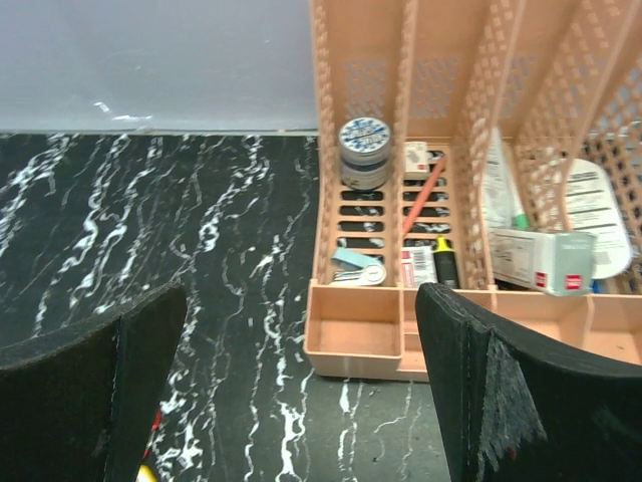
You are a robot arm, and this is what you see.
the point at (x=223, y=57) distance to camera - 53 cm.
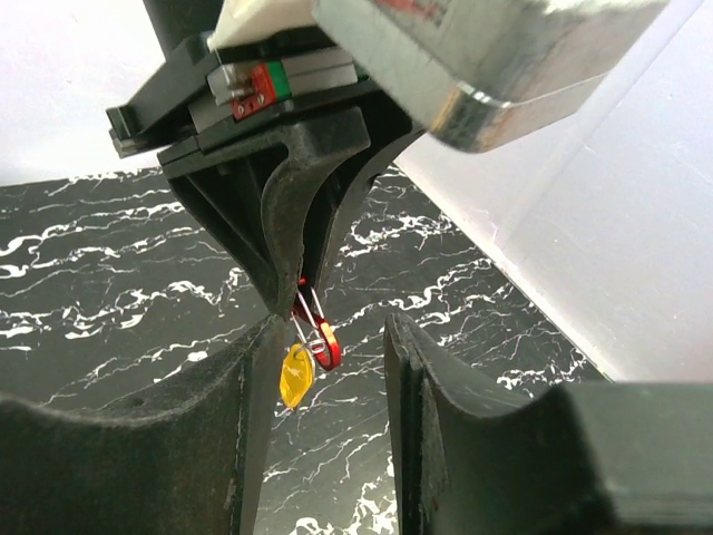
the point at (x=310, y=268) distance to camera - 18 cm.
